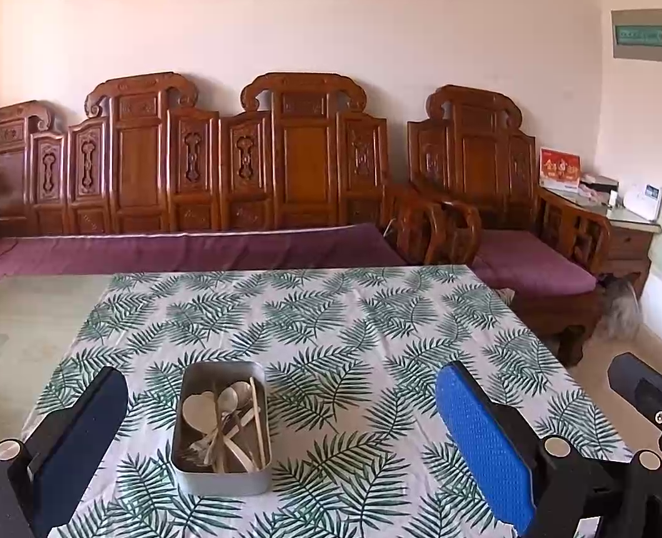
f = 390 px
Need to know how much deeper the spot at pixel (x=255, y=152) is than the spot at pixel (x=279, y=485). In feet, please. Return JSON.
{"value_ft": 3.5}
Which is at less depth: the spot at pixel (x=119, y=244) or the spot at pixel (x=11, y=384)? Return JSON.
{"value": "spot at pixel (x=11, y=384)"}
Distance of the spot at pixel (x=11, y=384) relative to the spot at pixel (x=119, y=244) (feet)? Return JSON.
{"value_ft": 3.1}
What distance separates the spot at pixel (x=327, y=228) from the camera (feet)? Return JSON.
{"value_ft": 5.2}
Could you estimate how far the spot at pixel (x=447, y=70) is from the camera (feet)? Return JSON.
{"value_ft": 5.0}
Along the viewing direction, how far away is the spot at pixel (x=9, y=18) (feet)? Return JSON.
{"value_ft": 3.4}
